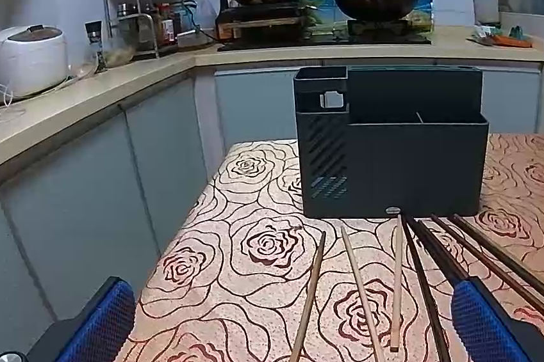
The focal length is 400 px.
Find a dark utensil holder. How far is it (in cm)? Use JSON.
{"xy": [385, 137], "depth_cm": 40.4}
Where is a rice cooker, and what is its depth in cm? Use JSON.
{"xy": [25, 55], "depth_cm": 87.1}
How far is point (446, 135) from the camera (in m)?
0.391
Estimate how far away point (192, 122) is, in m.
1.321
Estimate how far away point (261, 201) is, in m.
0.505
